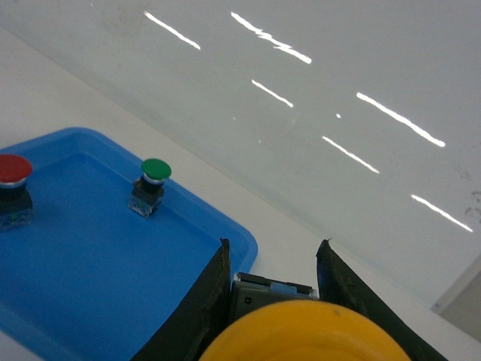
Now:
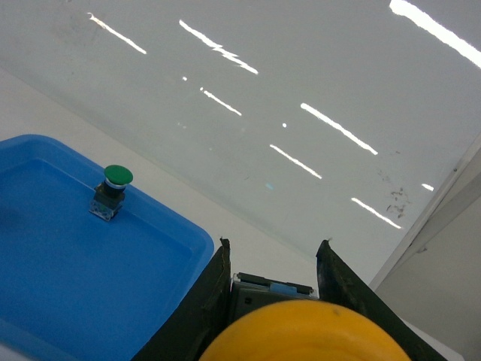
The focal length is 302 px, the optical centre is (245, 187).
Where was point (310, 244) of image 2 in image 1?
[368, 246]
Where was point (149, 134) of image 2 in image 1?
[194, 127]
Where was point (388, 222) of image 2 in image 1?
[465, 228]
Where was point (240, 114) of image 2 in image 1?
[291, 105]
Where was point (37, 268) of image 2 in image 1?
[73, 266]
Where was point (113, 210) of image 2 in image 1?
[151, 207]
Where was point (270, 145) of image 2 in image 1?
[322, 137]
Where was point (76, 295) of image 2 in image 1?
[109, 297]
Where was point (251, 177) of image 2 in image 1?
[300, 173]
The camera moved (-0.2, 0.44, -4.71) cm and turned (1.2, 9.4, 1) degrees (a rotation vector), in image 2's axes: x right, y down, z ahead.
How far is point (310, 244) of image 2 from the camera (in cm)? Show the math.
Match in image 1: (368, 246)
Lens distortion: small
Without the rotation = (368, 246) rotated by (-1.2, -9.4, -1) degrees = (315, 248)
Disparity in x = 315 - 310 = 5 px, too small to triangulate
Estimated depth ≈ 65.8 cm
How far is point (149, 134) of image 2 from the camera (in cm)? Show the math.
Match in image 1: (194, 127)
Lens distortion: small
Without the rotation = (194, 127) rotated by (-1.2, -9.4, -1) degrees = (140, 133)
Disparity in x = 140 - 149 = -9 px, too small to triangulate
Estimated depth ≈ 63.2 cm
